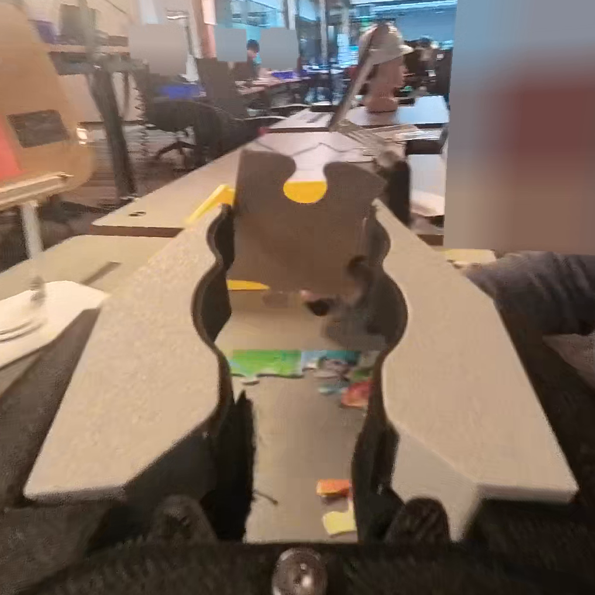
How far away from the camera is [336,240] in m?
0.154

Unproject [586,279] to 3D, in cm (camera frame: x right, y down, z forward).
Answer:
(28.4, -2.0, 45.7)

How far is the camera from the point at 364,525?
12.24 inches

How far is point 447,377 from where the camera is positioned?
8.0cm

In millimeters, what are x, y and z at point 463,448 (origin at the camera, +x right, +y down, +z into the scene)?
(24, 21, 70)

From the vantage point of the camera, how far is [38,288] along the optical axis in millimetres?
639

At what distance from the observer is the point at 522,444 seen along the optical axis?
7.0 cm

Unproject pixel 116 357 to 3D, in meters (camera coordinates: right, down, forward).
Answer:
(-0.031, 0.010, 0.084)

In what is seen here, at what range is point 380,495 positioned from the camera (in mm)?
316

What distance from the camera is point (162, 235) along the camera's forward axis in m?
0.893

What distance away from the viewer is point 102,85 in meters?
0.986

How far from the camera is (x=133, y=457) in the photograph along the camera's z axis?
0.069 meters
